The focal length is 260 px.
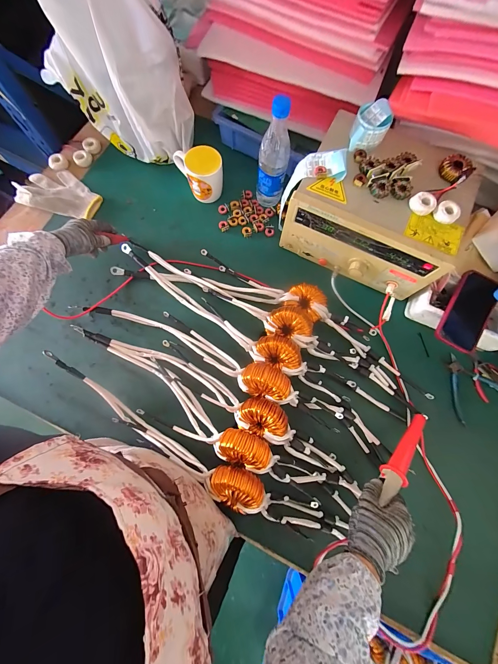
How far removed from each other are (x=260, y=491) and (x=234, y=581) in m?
1.006

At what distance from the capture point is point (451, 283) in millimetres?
560

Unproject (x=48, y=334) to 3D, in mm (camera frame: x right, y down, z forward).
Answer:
(-438, 6, 567)

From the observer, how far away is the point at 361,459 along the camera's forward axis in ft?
1.712

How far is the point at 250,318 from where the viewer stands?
1.966 feet

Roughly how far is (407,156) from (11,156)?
1.229m

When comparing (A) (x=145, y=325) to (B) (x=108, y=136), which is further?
(B) (x=108, y=136)

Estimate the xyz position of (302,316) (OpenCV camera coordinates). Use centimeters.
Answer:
(10.4, -3.0, 50.9)

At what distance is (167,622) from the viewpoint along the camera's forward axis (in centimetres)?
17.7

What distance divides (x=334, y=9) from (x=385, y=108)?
0.206 metres

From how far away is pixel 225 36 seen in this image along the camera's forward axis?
1.897ft

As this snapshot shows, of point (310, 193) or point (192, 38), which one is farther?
point (192, 38)

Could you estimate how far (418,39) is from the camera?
43.5cm

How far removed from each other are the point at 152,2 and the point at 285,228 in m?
0.466

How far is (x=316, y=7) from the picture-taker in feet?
1.617

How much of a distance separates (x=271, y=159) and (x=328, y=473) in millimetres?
637

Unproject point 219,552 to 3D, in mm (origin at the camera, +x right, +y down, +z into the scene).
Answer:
(-44, 328, 386)

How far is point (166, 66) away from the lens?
0.513 m

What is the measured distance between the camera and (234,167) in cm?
69.7

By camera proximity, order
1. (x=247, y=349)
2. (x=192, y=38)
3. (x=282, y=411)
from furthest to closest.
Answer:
1. (x=192, y=38)
2. (x=247, y=349)
3. (x=282, y=411)

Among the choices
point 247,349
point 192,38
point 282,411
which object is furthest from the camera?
point 192,38

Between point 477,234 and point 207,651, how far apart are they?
764 millimetres
